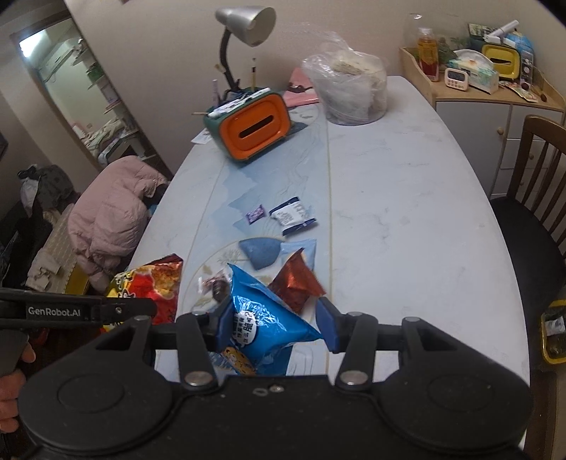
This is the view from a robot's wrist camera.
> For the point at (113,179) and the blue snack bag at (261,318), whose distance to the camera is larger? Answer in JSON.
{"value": "point at (113,179)"}
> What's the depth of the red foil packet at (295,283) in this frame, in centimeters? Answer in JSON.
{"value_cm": 34.8}
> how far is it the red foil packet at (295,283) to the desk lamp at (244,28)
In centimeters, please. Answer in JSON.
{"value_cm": 67.7}
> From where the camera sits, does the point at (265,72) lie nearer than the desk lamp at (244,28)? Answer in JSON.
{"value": false}
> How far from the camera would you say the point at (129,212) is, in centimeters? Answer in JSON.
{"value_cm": 94.6}
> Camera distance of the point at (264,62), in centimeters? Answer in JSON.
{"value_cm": 86.7}
